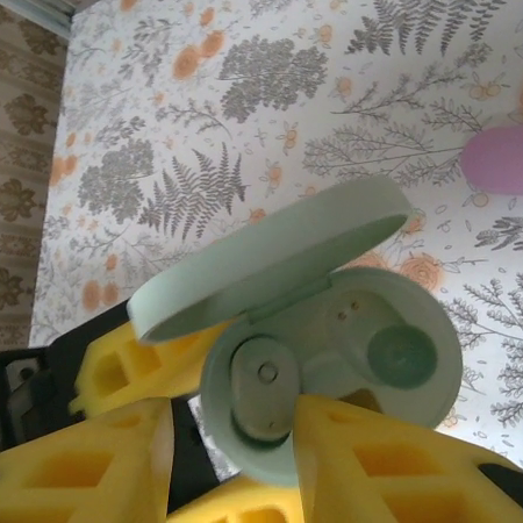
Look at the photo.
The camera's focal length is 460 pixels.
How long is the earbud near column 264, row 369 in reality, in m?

0.022 m

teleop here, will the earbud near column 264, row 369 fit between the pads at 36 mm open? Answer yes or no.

yes

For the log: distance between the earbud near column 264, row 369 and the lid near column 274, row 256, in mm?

37 mm

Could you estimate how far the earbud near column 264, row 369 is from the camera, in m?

0.101 m

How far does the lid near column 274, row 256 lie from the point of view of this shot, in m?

0.074 m

